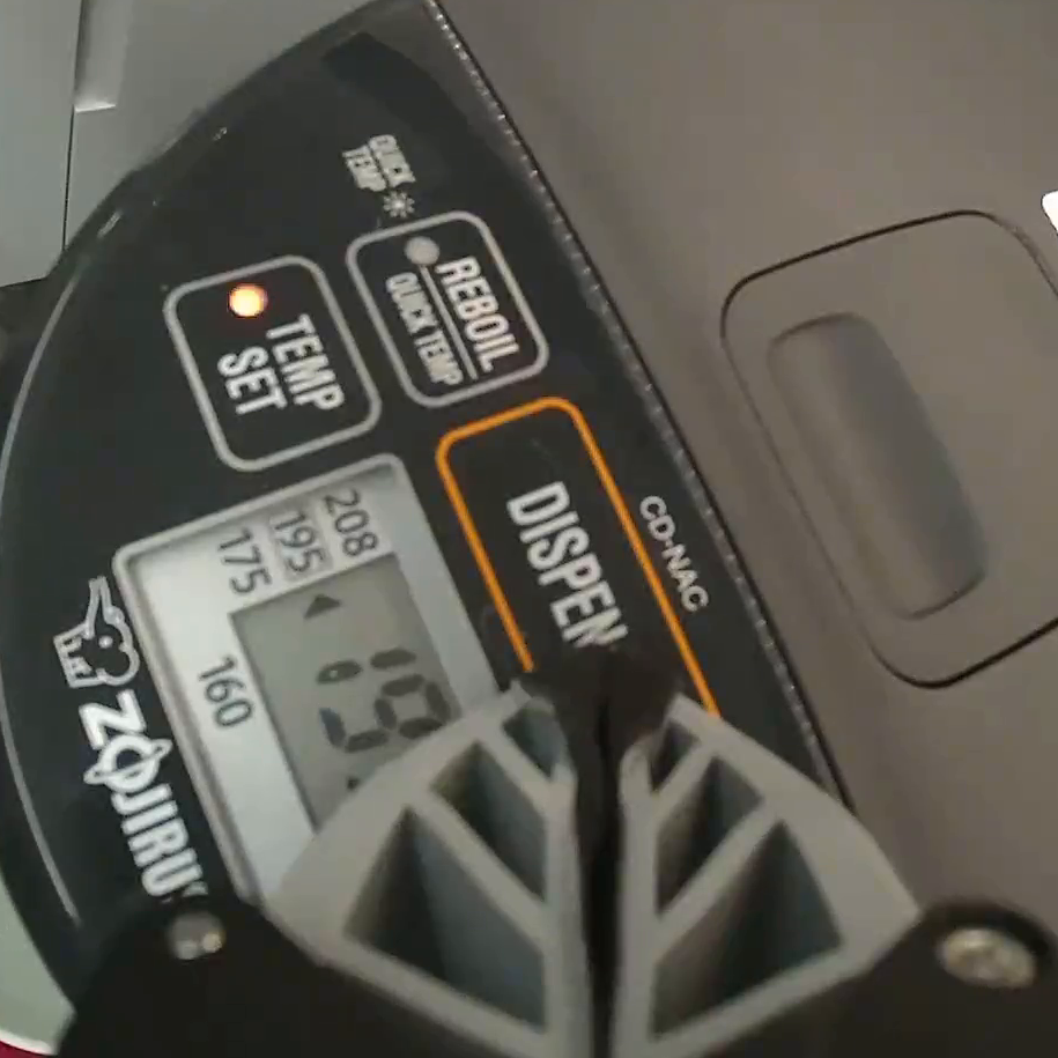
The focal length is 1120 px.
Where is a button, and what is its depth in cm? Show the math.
Pixel: (273, 362)
Edges: (192, 388), (347, 332)
Size in the image = sqrt((347 - 192)**2 + (388 - 332)**2) = 165 px
True size ~ 1.9 cm
Distance from the camera = focal length * true size / size in the image = 1120 * 1.9 / 165 = 12.9 cm
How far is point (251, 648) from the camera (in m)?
0.111
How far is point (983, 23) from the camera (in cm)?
18.9
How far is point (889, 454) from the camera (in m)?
0.146
